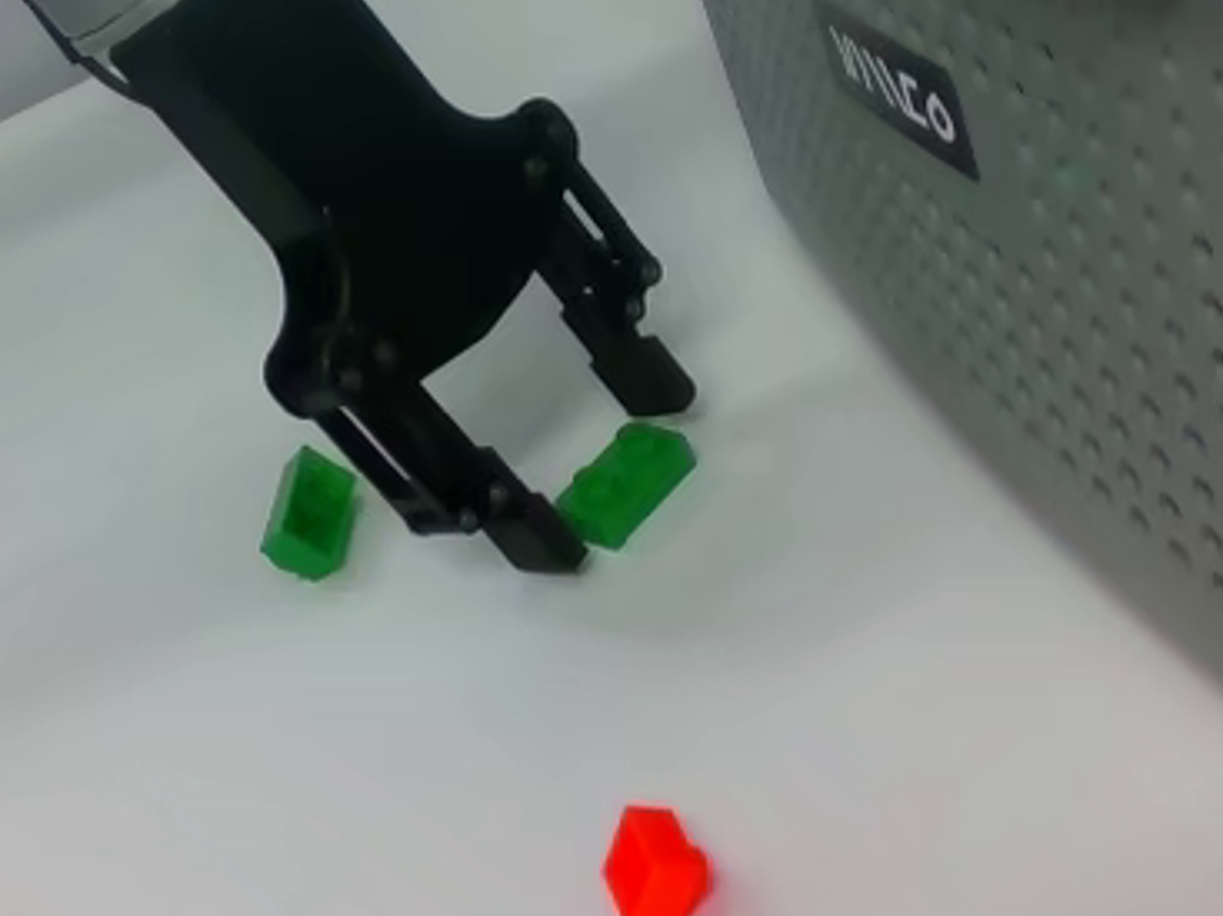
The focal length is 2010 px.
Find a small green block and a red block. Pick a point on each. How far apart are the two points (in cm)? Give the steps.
Small green block: at (644, 467), depth: about 45.5 cm
Red block: at (658, 877), depth: about 35.6 cm
Difference across the image: about 6.3 cm
Depth difference = 45.5 - 35.6 = 9.9 cm
Straight-line distance = sqrt(difference across the image^2 + depth difference^2) = sqrt(6.3^2 + 9.9^2) = 11.7 cm
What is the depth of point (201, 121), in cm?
38.7
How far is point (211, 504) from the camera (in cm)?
52.5
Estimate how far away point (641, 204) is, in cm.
56.3
